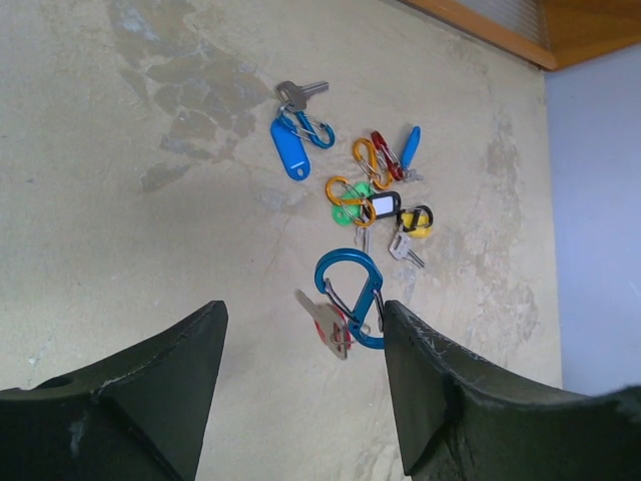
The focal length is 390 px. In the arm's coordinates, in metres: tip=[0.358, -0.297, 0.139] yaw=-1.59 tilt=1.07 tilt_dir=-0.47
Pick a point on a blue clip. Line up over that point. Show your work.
Blue clip: at (373, 286)
Spot straight below the gripper: (189, 295)
Gap right in the picture: about 0.013 m
Gap up in the picture: about 0.008 m
Picture right, in the arm's axes = (cos(yaw), sin(yaw)) = (cos(-1.59), sin(-1.59)) = (-0.019, -1.000)
Picture up, in the arm's axes = (-sin(yaw), cos(yaw)) = (1.000, -0.019)
Move = gap right * picture right + gap up * picture up = 0.013 * (-0.019, -1.000) + 0.008 * (1.000, -0.019) = (0.008, -0.013) m
Target = tip + move = (0.358, -0.297) + (0.008, -0.013) = (0.366, -0.310) m
Length of the move = sqrt(0.008^2 + (-0.013)^2) = 0.015 m
Lined up already (within 0.02 m)? 0.015 < 0.02, so yes
